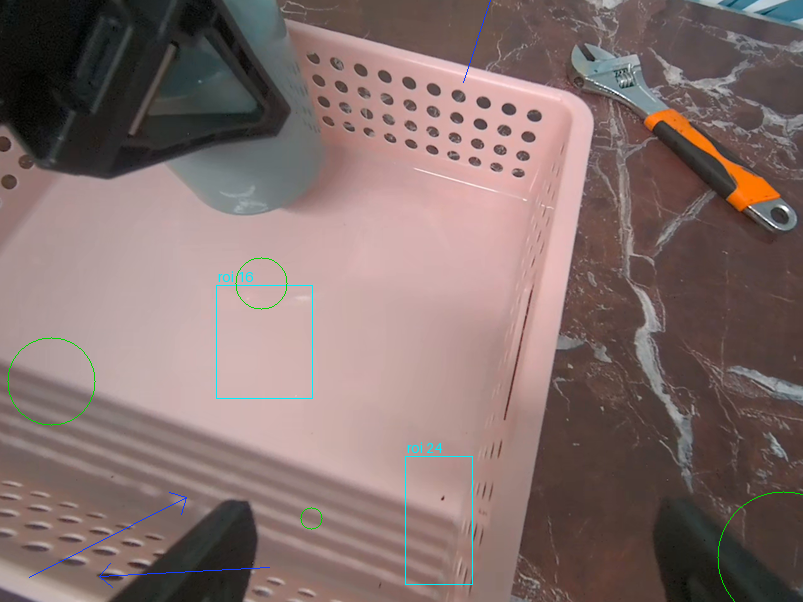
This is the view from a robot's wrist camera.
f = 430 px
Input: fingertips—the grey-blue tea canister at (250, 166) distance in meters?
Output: 0.184
